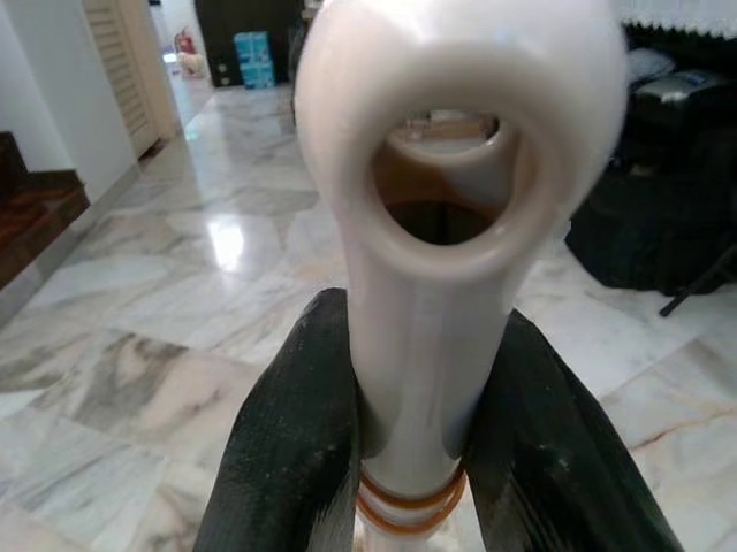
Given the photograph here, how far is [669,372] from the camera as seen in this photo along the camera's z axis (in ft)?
3.568

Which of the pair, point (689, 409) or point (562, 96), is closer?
point (562, 96)

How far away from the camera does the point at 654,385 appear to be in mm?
1052

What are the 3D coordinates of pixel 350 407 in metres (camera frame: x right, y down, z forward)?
(-0.003, 0.018, 0.064)

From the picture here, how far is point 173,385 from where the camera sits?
1.138 metres

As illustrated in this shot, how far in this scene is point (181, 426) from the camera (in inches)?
40.74

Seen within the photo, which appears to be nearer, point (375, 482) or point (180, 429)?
point (375, 482)

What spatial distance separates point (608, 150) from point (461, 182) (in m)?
0.020

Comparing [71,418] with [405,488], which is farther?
[71,418]

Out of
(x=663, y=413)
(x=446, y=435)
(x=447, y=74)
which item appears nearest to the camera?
(x=447, y=74)

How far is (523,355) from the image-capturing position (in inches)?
2.83

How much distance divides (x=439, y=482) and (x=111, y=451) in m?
1.124

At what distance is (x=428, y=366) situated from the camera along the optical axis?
0.061 metres

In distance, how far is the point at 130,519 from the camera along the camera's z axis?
0.871 metres

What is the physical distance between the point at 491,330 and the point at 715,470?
1.099 metres

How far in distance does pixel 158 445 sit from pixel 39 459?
0.246 meters

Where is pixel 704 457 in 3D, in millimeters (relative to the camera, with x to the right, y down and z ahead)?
(641, 357, 905)

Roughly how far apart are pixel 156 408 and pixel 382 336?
1.178 meters

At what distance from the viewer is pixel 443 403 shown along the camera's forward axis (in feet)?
0.218

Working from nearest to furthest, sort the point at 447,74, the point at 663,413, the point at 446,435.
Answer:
the point at 447,74 < the point at 446,435 < the point at 663,413

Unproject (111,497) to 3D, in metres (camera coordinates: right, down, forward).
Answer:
(-0.507, 0.437, 0.906)

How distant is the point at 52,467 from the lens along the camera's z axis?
0.968 metres
